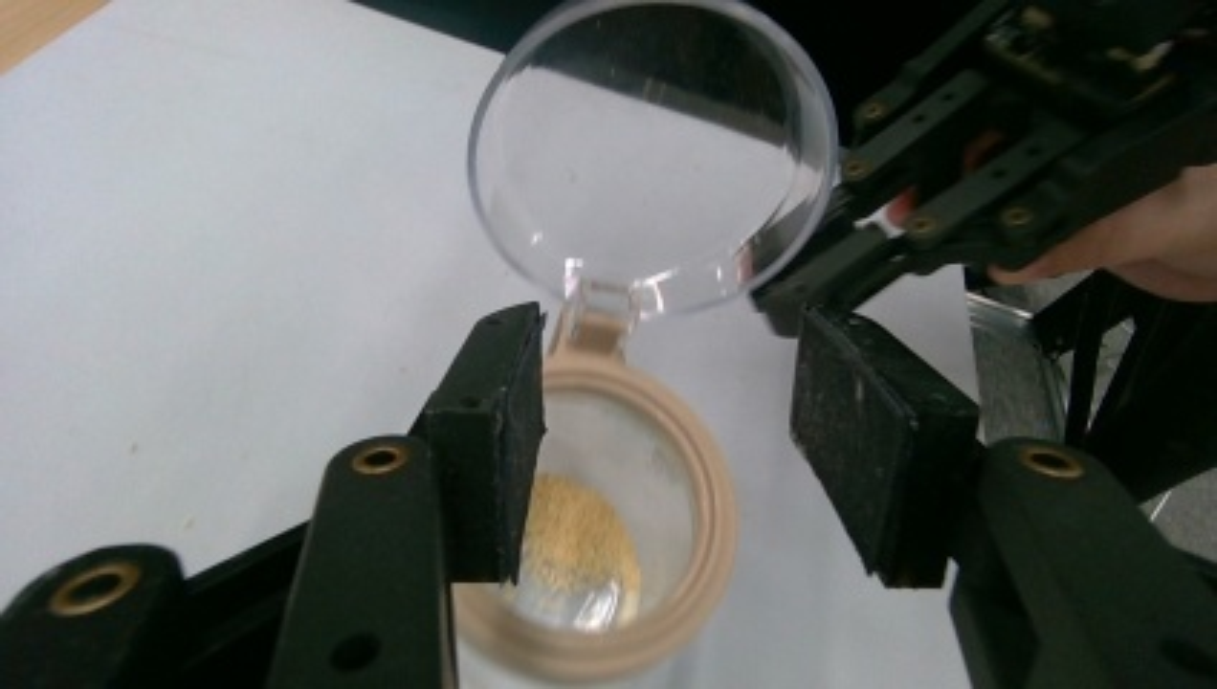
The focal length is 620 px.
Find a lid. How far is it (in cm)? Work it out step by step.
Pixel: (652, 139)
Endpoints: (469, 159), (833, 159)
Apparent size = 833 - 469 = 364 px
Physical size ≈ 7.8 cm
Distance from the camera = focal length × physical size / apparent size = 620 × 7.8 / 364 = 13.3 cm
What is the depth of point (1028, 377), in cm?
128.6
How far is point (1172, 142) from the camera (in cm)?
15.4
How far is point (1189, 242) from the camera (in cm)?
18.8
